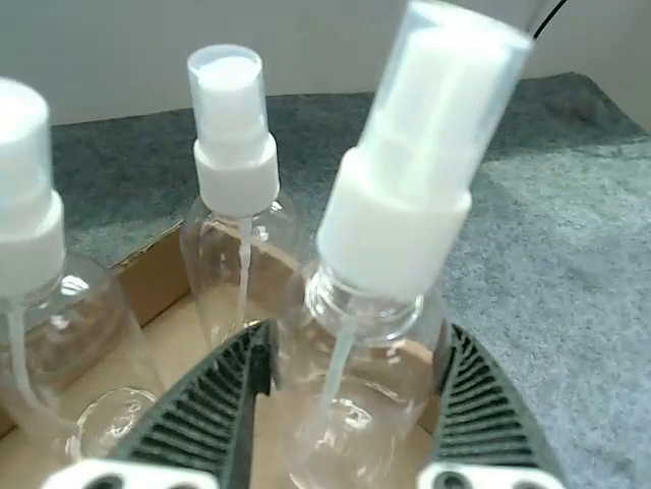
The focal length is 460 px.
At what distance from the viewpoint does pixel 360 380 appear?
0.342 ft

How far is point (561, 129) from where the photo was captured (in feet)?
1.22

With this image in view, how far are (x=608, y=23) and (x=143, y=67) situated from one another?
396 mm

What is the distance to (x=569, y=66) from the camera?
1.435 ft

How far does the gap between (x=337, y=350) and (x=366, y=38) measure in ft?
1.04

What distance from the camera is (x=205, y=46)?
0.32m

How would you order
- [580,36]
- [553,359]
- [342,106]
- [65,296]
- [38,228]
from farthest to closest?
[580,36]
[342,106]
[553,359]
[65,296]
[38,228]

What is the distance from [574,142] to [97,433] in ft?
1.21

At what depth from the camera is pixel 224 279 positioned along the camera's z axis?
151mm

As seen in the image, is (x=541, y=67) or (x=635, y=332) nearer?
(x=635, y=332)

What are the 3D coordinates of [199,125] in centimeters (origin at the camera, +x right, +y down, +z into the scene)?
(-3.6, -3.1, 12.0)

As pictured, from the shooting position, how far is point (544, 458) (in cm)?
7.7

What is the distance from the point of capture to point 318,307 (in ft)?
0.33

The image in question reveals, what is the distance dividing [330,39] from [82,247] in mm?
227

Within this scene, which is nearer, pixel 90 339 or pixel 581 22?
pixel 90 339

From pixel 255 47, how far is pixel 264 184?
0.793ft

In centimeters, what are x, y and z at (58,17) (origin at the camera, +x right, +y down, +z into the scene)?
(-17.0, -13.8, 27.9)

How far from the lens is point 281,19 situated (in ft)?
1.07

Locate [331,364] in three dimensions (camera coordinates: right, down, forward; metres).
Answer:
(-0.001, 0.027, 0.103)

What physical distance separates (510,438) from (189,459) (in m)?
0.06

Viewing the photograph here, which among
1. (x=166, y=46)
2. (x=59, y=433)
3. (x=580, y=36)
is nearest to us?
(x=59, y=433)

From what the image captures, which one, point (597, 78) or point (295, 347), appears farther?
point (597, 78)

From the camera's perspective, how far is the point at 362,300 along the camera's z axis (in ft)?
0.30
